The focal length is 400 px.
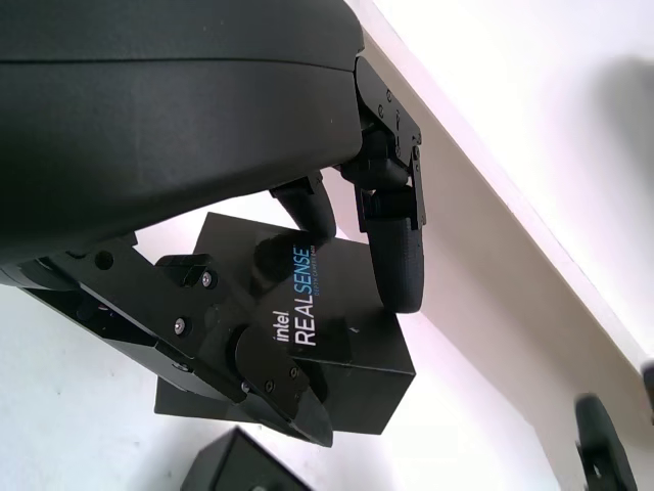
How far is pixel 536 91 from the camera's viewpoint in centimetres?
47.0

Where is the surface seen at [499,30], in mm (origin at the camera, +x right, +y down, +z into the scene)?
(195, -238, 448)

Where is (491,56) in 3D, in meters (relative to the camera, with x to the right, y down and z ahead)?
(0.189, -0.212, 0.457)

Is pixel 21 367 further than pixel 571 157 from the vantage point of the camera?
No

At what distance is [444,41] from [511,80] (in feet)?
0.304

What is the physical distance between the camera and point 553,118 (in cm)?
48.1

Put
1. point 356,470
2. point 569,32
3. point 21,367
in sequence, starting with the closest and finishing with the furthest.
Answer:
point 21,367 < point 356,470 < point 569,32

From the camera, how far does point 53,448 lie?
18.1 centimetres

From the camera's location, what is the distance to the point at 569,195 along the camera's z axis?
1.685ft

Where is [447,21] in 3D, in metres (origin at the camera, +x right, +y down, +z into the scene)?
(0.135, -0.245, 0.444)

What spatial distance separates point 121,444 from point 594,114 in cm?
57.2

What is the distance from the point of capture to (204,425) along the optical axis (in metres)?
0.244

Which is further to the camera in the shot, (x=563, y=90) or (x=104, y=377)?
(x=563, y=90)

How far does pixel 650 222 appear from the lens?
1.742ft

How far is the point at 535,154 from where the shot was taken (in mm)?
494

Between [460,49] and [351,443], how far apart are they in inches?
16.77

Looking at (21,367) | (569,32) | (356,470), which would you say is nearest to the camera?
(21,367)

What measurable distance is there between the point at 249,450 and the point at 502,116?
449 millimetres

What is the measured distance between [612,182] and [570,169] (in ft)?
0.202

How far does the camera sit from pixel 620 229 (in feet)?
1.740

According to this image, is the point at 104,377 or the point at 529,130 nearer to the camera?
the point at 104,377

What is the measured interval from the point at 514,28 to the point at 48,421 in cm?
53.9

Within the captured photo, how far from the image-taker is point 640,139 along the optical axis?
493 millimetres
